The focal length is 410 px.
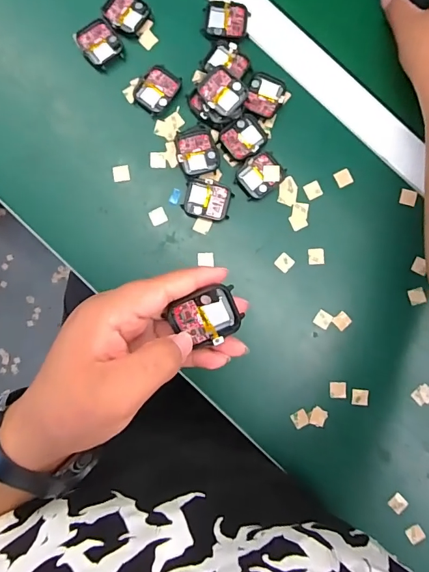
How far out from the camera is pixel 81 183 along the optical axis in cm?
41.2

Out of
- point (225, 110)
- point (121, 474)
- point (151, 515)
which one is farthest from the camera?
point (225, 110)

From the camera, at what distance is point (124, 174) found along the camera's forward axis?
0.411 meters

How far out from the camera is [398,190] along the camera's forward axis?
417mm

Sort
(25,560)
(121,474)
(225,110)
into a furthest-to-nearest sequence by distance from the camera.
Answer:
1. (225,110)
2. (121,474)
3. (25,560)

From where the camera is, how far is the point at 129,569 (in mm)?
237

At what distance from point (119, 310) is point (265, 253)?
213 mm

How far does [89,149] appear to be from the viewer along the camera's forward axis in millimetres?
413

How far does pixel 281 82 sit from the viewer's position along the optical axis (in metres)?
0.408

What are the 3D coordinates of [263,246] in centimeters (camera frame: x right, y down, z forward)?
(4.9, -4.0, 41.4)

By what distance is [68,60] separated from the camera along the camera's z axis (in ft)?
1.343

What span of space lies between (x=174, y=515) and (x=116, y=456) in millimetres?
104

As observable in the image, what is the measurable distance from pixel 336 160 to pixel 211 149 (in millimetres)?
128

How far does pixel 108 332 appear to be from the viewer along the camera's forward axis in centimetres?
23.2

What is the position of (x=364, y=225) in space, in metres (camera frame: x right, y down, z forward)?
(0.153, -0.062, 0.417)

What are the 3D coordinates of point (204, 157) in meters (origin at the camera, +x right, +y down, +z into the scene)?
(-0.010, -0.126, 0.395)

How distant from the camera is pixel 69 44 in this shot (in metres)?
0.411

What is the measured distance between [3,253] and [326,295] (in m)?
0.979

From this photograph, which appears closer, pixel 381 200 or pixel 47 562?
pixel 47 562

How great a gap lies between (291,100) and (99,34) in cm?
20.5

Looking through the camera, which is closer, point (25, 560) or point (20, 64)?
point (25, 560)

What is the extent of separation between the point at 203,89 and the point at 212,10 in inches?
3.65
